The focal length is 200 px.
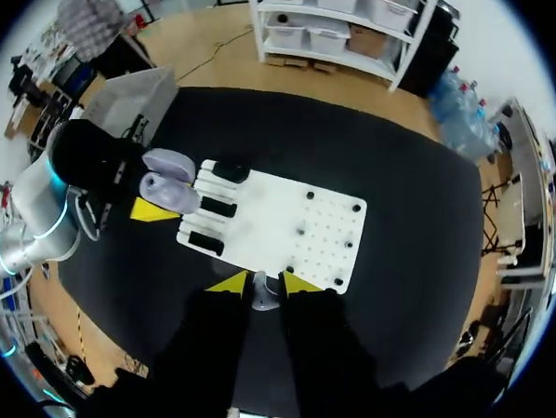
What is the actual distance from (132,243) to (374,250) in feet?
1.483

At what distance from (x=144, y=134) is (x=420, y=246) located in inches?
23.63

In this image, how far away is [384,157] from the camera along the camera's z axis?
0.330 m

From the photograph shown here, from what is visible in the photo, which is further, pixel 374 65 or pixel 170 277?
pixel 374 65

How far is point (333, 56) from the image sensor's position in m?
1.136

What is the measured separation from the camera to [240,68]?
133.0 centimetres

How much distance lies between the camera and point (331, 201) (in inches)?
12.25

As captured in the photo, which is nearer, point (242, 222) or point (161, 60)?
point (242, 222)

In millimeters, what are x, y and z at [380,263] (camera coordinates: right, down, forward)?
(175, 94, 293)

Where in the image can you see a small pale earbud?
[264, 295]

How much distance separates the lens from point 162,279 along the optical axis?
299 millimetres

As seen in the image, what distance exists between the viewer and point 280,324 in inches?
11.13

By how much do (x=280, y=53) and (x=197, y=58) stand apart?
2.878 ft

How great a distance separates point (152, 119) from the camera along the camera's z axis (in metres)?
0.332

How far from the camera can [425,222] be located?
303 millimetres

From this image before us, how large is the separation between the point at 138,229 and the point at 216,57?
6.077 feet

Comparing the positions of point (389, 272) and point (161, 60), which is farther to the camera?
point (161, 60)

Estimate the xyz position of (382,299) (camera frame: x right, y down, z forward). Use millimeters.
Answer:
(182, 158, 281)
